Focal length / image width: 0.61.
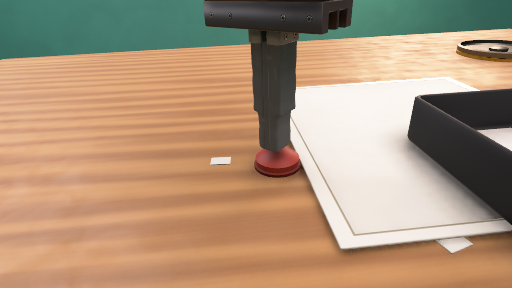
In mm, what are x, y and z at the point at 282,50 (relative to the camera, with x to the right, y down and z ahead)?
(21, -73, 249)

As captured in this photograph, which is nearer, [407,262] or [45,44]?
[407,262]

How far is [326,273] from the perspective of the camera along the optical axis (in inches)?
8.02

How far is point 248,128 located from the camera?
0.408m

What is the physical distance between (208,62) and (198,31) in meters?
1.831

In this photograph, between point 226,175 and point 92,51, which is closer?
point 226,175

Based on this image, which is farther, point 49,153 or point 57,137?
point 57,137

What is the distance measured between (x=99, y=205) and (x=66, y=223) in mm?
28

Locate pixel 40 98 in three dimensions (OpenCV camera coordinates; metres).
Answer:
(-0.375, -0.079, 0.554)

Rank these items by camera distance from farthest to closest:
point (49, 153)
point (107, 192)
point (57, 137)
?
point (57, 137) > point (49, 153) > point (107, 192)

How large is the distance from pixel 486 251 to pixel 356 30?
8.585 ft

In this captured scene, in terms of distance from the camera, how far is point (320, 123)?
409 millimetres

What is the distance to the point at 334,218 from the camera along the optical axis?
24.3cm

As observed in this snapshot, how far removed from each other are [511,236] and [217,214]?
215 mm

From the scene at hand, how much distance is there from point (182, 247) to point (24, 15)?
2751mm

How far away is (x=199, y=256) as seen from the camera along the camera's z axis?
22.1cm

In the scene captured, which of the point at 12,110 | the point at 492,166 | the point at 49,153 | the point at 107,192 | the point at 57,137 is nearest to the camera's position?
the point at 492,166

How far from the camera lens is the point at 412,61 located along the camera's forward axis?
2.243ft

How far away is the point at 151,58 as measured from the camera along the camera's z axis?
818 mm

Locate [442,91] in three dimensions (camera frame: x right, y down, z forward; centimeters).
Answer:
(29.3, -8.3, 50.2)

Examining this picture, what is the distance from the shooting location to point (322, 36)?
8.347 feet

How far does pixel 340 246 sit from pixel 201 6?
7.990 feet

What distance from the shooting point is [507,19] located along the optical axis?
2646 mm
